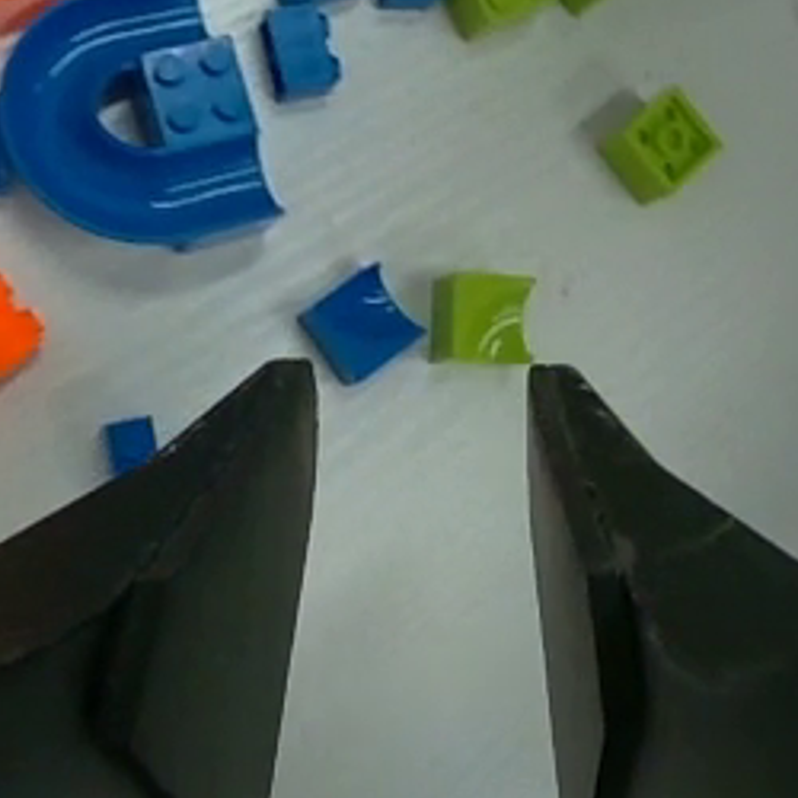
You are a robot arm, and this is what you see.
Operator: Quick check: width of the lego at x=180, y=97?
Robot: Around 16 millimeters.
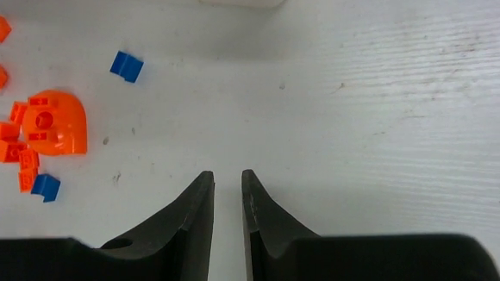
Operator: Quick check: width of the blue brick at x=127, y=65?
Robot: Around 17 millimeters.
